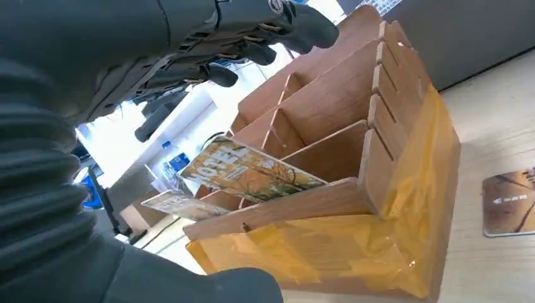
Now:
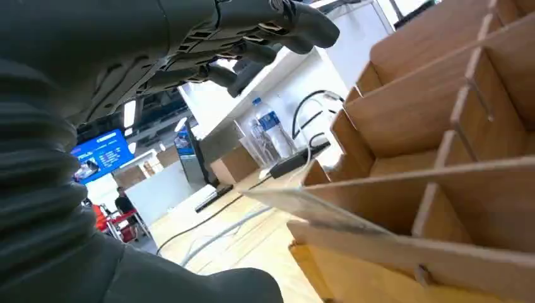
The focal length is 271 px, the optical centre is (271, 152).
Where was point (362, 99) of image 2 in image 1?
[232, 137]
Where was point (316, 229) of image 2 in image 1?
[198, 223]
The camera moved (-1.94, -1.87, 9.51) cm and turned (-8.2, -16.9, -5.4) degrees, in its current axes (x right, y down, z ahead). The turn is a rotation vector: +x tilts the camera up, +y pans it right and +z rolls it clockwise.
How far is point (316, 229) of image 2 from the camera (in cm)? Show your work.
In image 1: (198, 223)
Lens distortion: small
Without the rotation = (198, 223) rotated by (8.2, 16.9, 5.4) degrees = (276, 178)
Disparity in y = 178 - 229 = -51 px
Pixels from centre = 178 - 152 = 26 px
Depth = (focal length * move down - pixels from centre * move ahead) / disparity = (271 * (-1.87) - 26 * 9.51) / (-51) = (-506.77 - 247.26) / (-51) = -754.03 / (-51) = 14.8 cm
